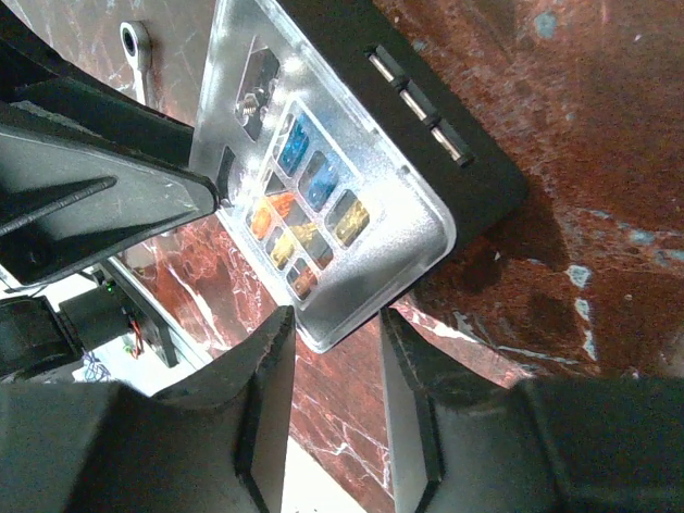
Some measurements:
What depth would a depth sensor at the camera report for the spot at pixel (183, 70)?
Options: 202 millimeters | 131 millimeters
202 millimeters
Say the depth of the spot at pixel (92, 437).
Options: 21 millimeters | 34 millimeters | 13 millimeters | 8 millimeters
34 millimeters
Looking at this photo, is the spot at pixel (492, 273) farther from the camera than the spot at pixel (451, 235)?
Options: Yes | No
Yes
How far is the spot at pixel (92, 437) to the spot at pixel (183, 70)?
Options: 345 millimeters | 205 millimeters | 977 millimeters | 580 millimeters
205 millimeters
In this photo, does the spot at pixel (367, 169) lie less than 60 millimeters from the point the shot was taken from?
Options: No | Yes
No
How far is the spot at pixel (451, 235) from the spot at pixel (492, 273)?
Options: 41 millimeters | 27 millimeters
41 millimeters
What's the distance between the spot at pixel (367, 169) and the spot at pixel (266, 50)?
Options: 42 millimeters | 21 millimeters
42 millimeters
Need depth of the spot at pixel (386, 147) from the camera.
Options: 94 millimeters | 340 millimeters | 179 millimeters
94 millimeters
